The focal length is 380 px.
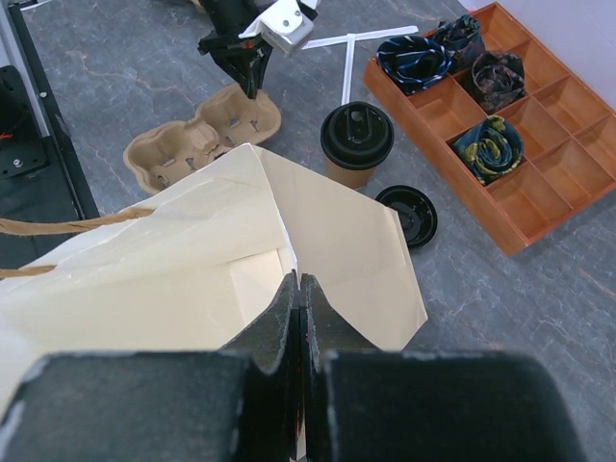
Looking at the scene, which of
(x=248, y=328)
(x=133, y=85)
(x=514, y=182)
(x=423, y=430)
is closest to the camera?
(x=423, y=430)

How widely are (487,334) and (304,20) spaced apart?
1.379ft

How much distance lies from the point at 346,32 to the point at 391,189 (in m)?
0.32

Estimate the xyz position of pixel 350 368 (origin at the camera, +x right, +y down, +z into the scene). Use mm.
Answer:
(4, 12, 34)

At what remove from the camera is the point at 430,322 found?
1.538ft

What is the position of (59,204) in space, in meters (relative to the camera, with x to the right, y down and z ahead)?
(-0.334, -0.037, 0.505)

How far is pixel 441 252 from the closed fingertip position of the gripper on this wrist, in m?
0.40

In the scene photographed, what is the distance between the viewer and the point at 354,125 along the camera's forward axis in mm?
447

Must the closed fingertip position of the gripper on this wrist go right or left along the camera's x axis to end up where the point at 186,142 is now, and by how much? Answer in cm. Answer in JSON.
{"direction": "left", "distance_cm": 16.5}

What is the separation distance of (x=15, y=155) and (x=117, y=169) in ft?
0.46

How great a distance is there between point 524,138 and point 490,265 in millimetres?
219

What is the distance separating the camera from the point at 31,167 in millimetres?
516

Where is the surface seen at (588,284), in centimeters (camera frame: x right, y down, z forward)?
(37.6, 7.0, 49.6)

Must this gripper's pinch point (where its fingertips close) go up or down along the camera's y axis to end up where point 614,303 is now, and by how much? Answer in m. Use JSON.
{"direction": "down", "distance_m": 0.073}

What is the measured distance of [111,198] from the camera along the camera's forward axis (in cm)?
51.3

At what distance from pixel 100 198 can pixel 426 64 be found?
49.4 cm

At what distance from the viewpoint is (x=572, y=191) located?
0.54m

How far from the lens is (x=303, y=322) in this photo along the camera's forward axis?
100 millimetres

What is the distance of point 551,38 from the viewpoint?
0.58 metres

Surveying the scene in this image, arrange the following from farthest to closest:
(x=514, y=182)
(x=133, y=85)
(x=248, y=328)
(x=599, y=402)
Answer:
(x=133, y=85)
(x=514, y=182)
(x=599, y=402)
(x=248, y=328)

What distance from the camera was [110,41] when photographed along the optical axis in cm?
61.6

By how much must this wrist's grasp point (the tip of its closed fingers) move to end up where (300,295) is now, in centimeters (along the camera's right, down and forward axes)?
(0.0, 0.0, -2.7)

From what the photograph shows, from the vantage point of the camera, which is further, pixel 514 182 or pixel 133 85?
pixel 133 85

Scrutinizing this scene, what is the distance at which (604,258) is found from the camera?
0.51 m

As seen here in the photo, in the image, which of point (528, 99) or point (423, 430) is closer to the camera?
point (423, 430)

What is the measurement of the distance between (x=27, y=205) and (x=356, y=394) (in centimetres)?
60.5

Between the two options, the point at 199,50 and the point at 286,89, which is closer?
the point at 199,50
